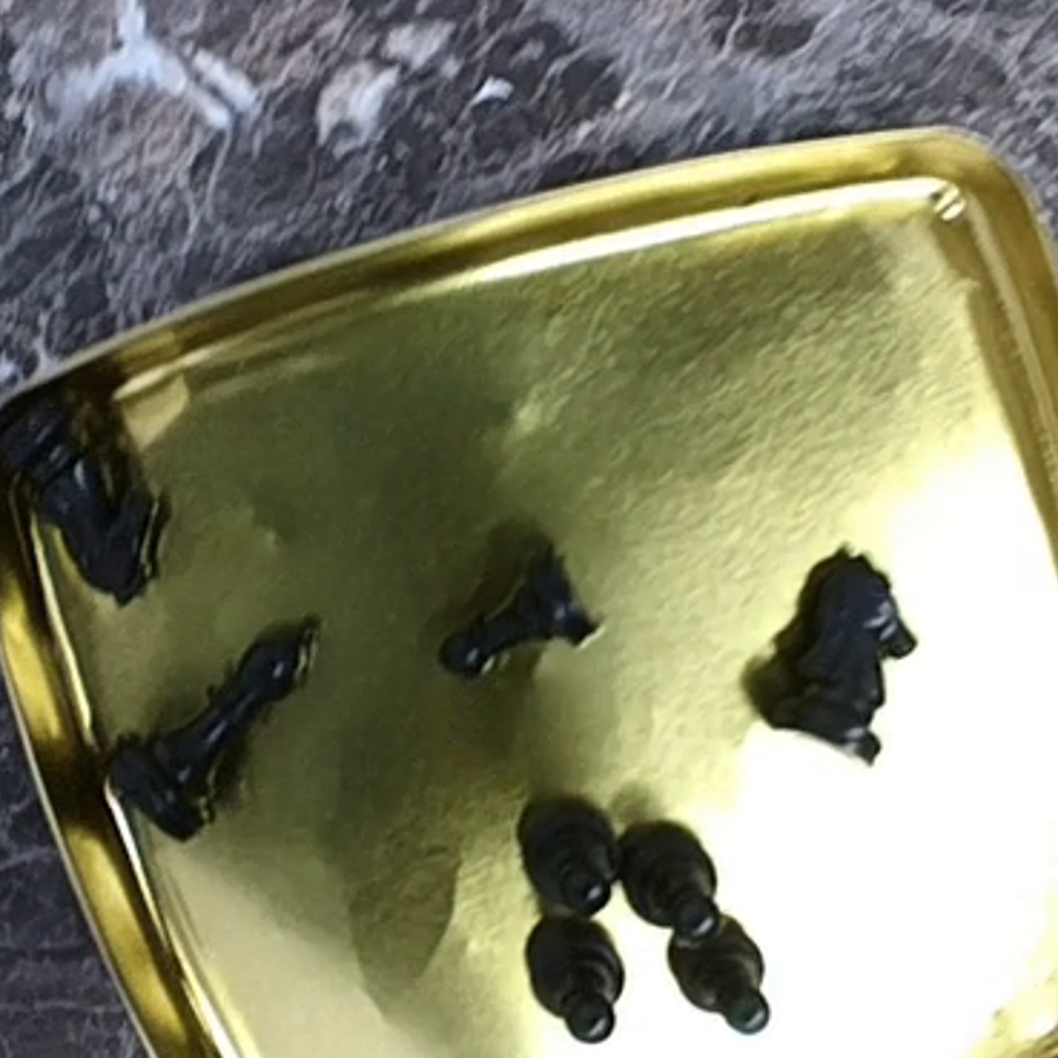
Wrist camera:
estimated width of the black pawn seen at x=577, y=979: 15 mm
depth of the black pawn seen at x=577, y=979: 146 mm
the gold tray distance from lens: 150 mm
